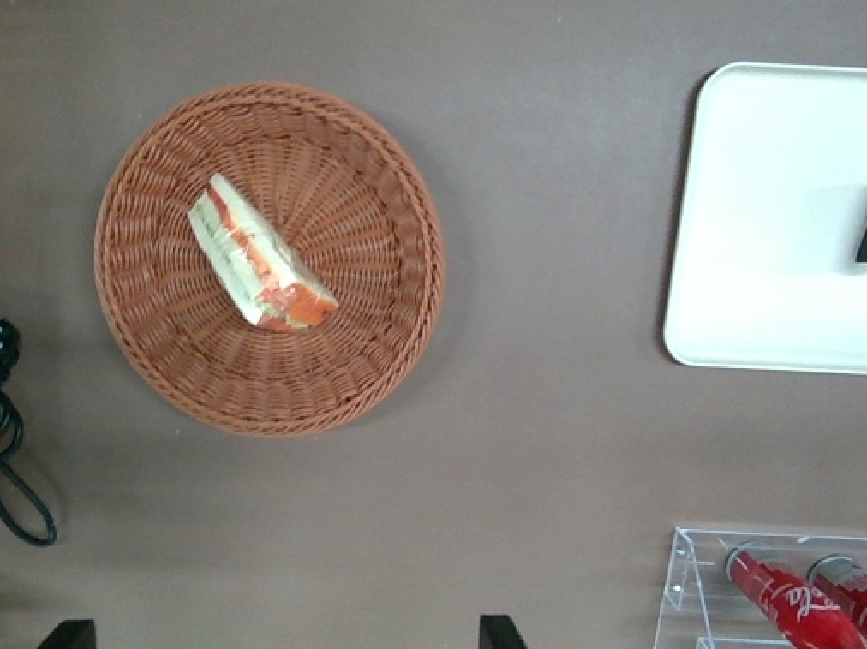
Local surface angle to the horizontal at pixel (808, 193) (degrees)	0
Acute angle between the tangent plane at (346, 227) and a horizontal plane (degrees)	3
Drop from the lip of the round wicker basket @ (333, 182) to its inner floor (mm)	49
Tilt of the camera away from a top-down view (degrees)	10
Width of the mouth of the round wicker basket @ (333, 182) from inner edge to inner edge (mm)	275
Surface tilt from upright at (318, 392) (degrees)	38
